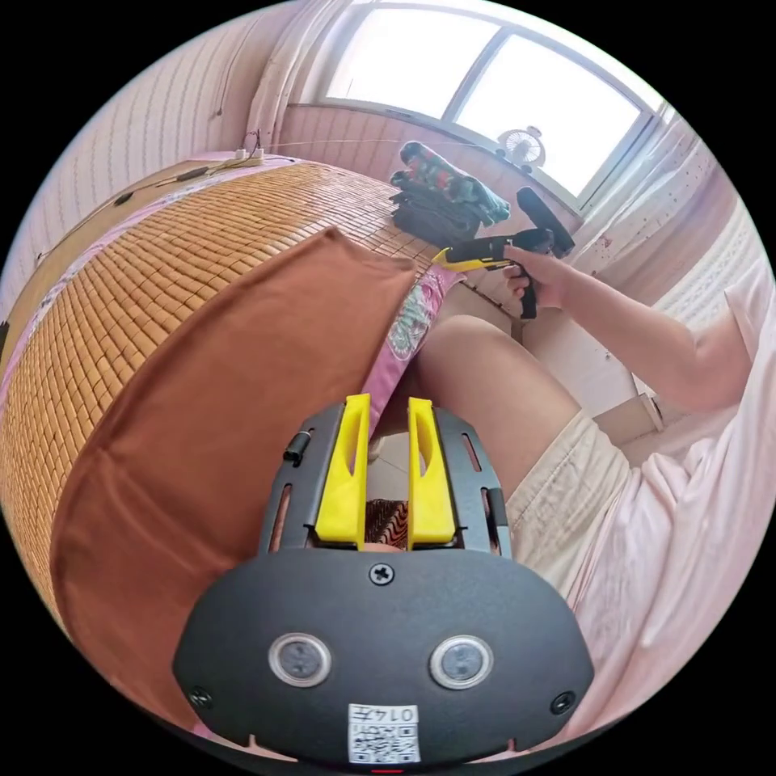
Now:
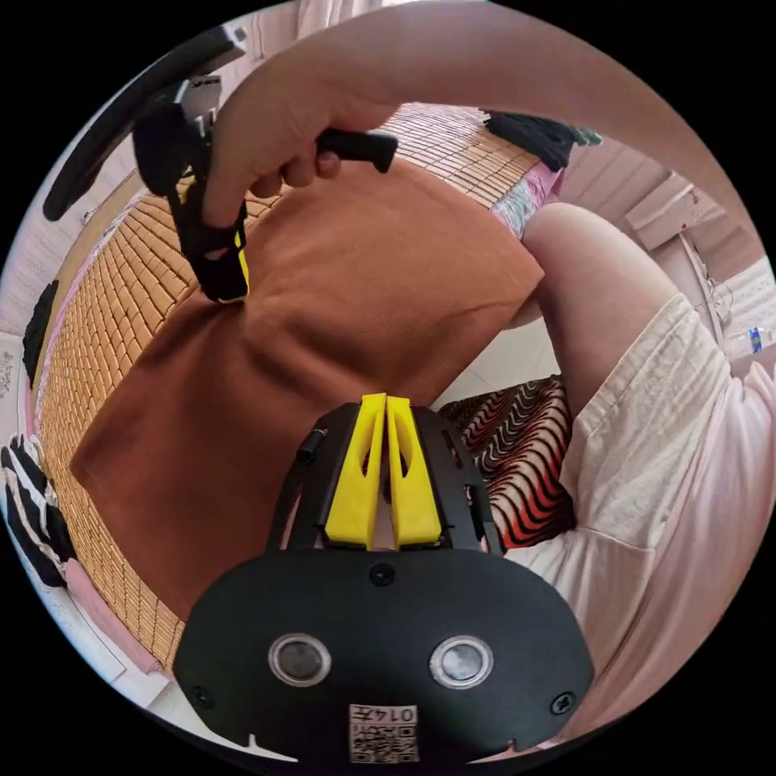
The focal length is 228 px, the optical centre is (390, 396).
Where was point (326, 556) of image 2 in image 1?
on the gripper
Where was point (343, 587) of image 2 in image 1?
on the gripper
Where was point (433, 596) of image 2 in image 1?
on the gripper
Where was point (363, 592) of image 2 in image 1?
on the gripper
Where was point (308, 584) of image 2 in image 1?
on the gripper
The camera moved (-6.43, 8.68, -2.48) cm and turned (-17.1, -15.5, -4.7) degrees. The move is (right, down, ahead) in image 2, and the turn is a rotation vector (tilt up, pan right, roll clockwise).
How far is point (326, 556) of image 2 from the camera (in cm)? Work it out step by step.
Match in image 1: it moves with the camera, so can't triangulate
Estimated depth: about 4.9 cm
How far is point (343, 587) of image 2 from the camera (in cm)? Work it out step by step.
Match in image 1: it moves with the camera, so can't triangulate
Estimated depth: about 4.2 cm
